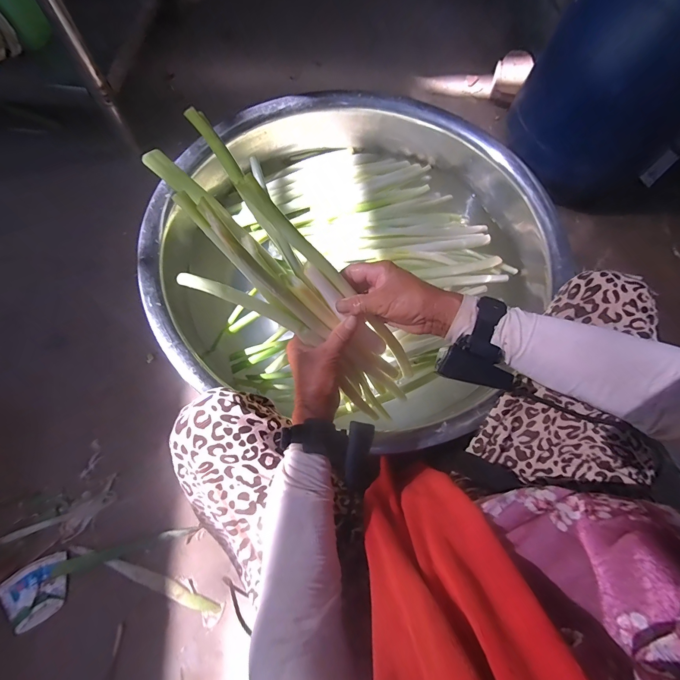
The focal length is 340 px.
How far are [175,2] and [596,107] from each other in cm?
132.3

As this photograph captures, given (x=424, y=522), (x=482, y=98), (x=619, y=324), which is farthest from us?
(x=482, y=98)

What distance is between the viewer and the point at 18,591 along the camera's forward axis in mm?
603

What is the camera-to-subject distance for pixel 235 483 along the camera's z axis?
0.34 meters

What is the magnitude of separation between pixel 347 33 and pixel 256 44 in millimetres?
357

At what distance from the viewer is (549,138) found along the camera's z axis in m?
0.83

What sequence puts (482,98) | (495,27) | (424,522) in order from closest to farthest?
(424,522) < (482,98) < (495,27)

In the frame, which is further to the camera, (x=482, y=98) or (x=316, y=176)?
(x=482, y=98)

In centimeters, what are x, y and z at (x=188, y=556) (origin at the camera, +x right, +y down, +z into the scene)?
(-27.7, 39.6, 61.5)

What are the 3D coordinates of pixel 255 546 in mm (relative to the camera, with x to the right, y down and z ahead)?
(-84, 204, 333)

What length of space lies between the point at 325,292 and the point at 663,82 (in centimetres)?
84.4

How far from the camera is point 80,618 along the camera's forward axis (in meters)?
0.59

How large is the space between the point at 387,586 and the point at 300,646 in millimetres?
75

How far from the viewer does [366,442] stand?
387mm

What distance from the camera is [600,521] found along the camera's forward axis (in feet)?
0.79

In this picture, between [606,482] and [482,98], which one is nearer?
[606,482]

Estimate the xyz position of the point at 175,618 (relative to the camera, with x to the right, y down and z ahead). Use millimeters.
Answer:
(-284, 482, 581)

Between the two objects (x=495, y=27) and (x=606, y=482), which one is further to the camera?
(x=495, y=27)

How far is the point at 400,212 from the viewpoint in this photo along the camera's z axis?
76.6cm

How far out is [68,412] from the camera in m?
0.73

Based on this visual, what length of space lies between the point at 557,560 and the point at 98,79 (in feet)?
3.90

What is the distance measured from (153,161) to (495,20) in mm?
1531

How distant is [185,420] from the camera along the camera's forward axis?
0.36m
